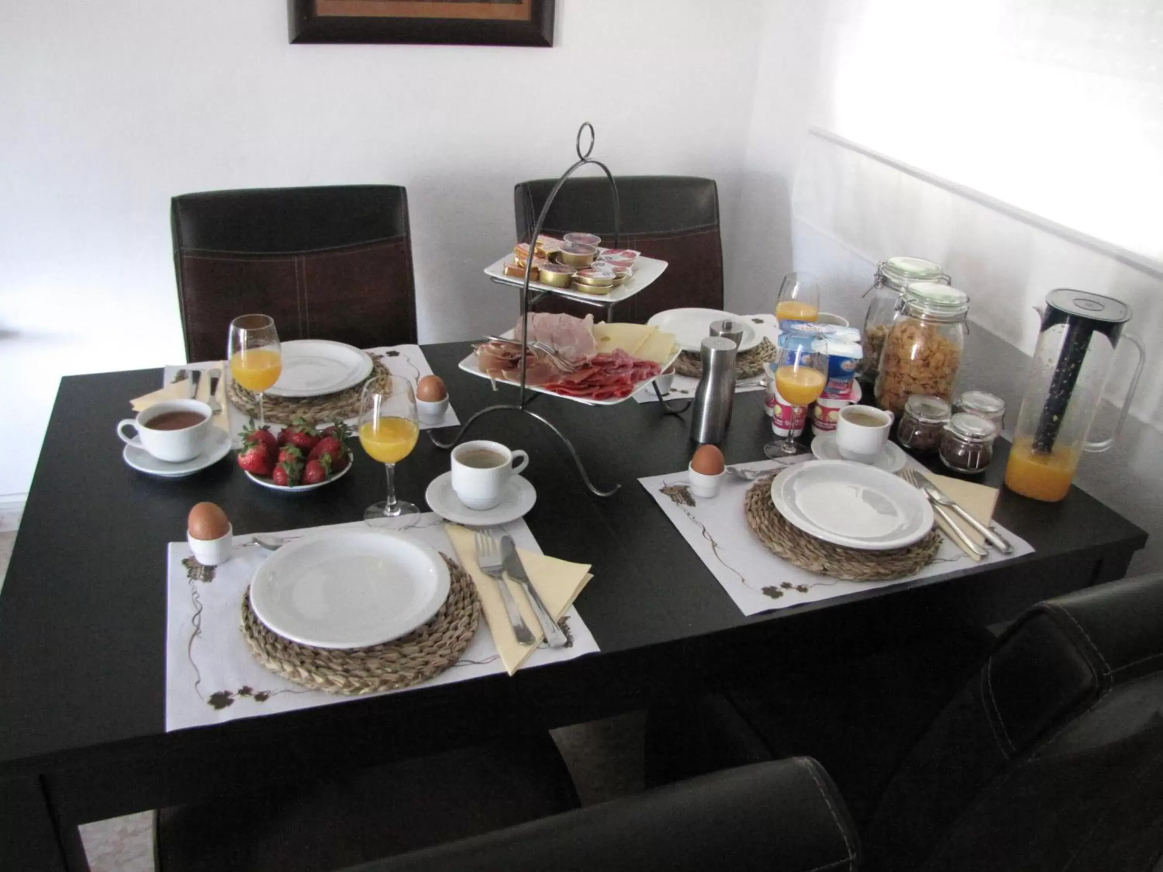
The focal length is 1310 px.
Measured along its longest side, the larger of the white cloth placemat seen at (x=259, y=691) and the juice pitcher seen at (x=1067, y=391) is the white cloth placemat.
The juice pitcher seen at (x=1067, y=391) is at a depth of 1.69 metres.
The overall length of the glass of orange juice seen at (x=389, y=442) works out to 0.18 metres.
The juice pitcher seen at (x=1067, y=391) is roughly 0.13 metres across.
The physical width of the paper napkin seen at (x=542, y=579) comes out to 0.11 metres.
